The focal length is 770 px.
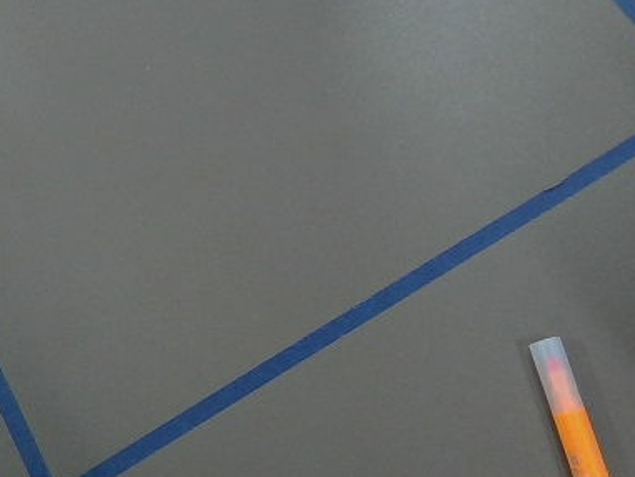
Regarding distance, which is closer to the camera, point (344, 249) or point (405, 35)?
point (344, 249)

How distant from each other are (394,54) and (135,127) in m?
0.152

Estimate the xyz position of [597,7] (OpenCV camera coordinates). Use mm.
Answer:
(156, -129, 436)

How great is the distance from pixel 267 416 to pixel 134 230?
125mm

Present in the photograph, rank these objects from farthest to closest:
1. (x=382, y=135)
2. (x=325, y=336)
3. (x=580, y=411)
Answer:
(x=382, y=135) → (x=325, y=336) → (x=580, y=411)

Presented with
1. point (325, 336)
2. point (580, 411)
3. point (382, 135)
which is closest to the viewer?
point (580, 411)

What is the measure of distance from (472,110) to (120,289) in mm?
215

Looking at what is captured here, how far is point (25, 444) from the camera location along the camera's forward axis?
40.0cm

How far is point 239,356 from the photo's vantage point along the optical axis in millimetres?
402

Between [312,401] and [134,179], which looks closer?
[312,401]

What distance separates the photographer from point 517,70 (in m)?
0.430

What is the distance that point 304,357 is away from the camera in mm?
399

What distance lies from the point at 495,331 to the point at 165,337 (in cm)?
17.1

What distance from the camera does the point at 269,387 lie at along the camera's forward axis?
0.397 meters

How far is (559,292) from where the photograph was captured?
396mm

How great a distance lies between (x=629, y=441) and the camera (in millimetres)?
375

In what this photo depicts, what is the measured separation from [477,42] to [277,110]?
118 mm

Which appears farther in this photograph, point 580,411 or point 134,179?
point 134,179

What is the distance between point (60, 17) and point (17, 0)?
0.102 ft

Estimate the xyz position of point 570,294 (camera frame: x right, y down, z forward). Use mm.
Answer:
(129, 28, 396)

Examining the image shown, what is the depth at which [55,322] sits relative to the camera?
0.415 m

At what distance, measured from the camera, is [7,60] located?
1.506ft

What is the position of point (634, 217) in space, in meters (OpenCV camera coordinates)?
(0.163, -0.011, 0.403)
